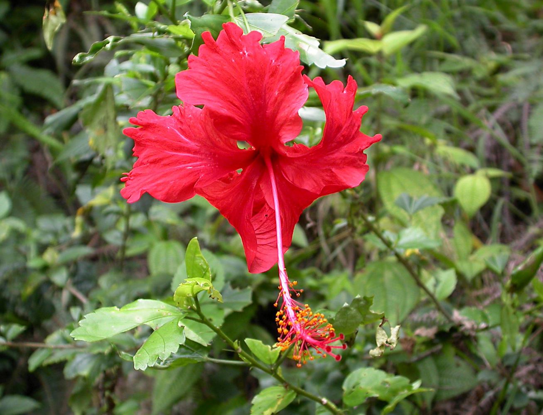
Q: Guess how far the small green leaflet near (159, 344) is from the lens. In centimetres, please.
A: Approx. 31.4cm
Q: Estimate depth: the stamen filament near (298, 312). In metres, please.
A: Approx. 0.316m
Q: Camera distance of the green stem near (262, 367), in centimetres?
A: Approx. 33.8cm
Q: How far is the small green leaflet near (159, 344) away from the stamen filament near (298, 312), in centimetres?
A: Approx. 5.9cm
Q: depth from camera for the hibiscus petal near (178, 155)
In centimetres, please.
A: Approx. 32.3cm
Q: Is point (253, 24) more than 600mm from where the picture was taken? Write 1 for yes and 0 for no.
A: 0
